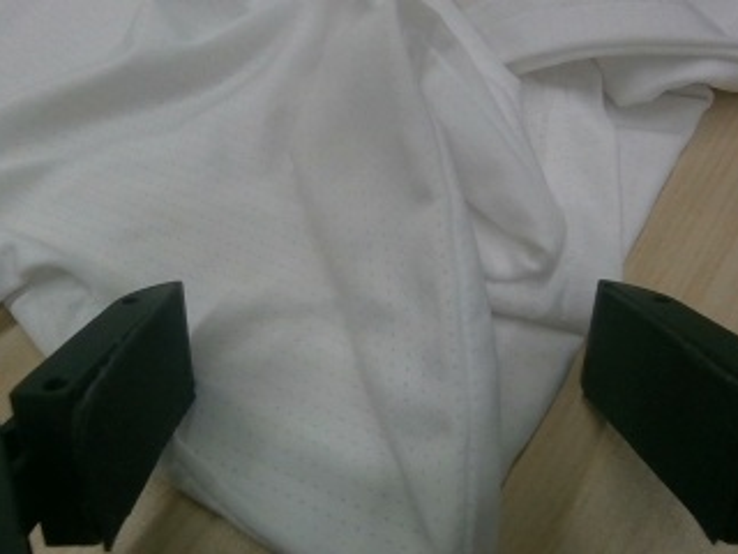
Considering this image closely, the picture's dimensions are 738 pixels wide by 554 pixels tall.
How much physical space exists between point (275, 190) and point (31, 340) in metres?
0.064

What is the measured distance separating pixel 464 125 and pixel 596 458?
0.070m

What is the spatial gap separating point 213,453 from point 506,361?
2.37 inches

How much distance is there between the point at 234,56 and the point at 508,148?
0.291 feet

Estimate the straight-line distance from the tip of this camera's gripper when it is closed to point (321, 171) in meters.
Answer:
0.035

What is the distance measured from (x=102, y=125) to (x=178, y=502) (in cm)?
10.0

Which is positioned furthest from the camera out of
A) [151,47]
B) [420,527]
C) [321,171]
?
[151,47]

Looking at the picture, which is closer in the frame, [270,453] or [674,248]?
[270,453]

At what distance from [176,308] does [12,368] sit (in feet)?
0.148

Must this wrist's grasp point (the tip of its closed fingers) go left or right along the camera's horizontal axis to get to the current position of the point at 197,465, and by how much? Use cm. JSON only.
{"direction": "left", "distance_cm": 3.5}

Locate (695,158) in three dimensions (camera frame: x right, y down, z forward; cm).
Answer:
(8.4, -3.1, 13.4)

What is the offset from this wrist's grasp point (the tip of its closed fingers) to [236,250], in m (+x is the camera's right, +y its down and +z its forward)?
(-0.033, -0.014, 0.000)

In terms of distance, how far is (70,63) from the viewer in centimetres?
14.3

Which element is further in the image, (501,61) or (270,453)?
(501,61)

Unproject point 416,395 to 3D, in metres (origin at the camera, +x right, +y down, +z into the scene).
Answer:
(0.008, 0.022, 0.092)

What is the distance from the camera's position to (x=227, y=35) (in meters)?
0.150

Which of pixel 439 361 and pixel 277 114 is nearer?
pixel 439 361

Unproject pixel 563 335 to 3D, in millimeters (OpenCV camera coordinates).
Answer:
(40, 12, 106)

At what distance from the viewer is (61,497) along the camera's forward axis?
6.0cm

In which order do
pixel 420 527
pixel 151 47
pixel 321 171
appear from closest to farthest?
pixel 420 527 → pixel 321 171 → pixel 151 47

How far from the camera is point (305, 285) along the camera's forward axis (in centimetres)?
11.0

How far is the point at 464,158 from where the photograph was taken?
0.108m

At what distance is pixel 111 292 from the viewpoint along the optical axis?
104mm

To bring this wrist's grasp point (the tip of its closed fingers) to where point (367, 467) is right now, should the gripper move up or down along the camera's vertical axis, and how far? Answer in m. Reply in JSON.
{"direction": "down", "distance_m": 0.028}

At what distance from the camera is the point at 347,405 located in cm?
9.8

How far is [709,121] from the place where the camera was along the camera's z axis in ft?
0.461

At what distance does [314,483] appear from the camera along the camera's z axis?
0.298 feet
